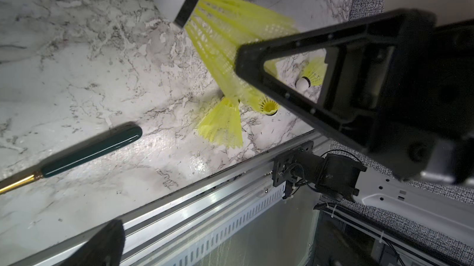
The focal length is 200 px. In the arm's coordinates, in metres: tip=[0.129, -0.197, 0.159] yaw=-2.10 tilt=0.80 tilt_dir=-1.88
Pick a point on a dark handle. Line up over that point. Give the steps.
Dark handle: at (130, 134)
Going straight down, the gripper lands at: (113, 141)
Error right in the picture ≈ 0.016 m
Error up in the picture ≈ 0.002 m
Picture right, in the arm's axes = (cos(yaw), sin(yaw)) = (cos(-2.10), sin(-2.10)) = (-0.505, -0.863)
Picture up, in the arm's axes = (-sin(yaw), cos(yaw)) = (0.863, -0.505)
Move = error right × picture right + error up × picture up = 0.016 × (-0.505, -0.863) + 0.002 × (0.863, -0.505) = (-0.006, -0.015) m
New position = tip + move = (0.129, -0.197) + (-0.006, -0.015) = (0.123, -0.212) m
Distance to move = √((-0.006)² + (-0.015)²) = 0.016 m
Lined up already (within 0.02 m)? 0.016 < 0.02, so yes
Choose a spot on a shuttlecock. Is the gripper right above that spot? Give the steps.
Shuttlecock: at (219, 127)
Going straight down, the gripper lands at: (113, 141)
Error right in the picture ≈ 0.104 m
Error up in the picture ≈ -0.005 m (measured in the arm's xy plane; from this camera angle, the point appears above the landing spot)
Picture right, in the arm's axes = (cos(yaw), sin(yaw)) = (cos(-2.10), sin(-2.10)) = (-0.505, -0.863)
Picture up, in the arm's axes = (-sin(yaw), cos(yaw)) = (0.863, -0.505)
Move = error right × picture right + error up × picture up = 0.104 × (-0.505, -0.863) + (-0.005) × (0.863, -0.505) = (-0.057, -0.087) m
New position = tip + move = (0.129, -0.197) + (-0.057, -0.087) = (0.072, -0.284) m
Distance to move = √((-0.057)² + (-0.087)²) = 0.104 m
Lined up (within 0.02 m)? 0.104 ≥ 0.02, so no
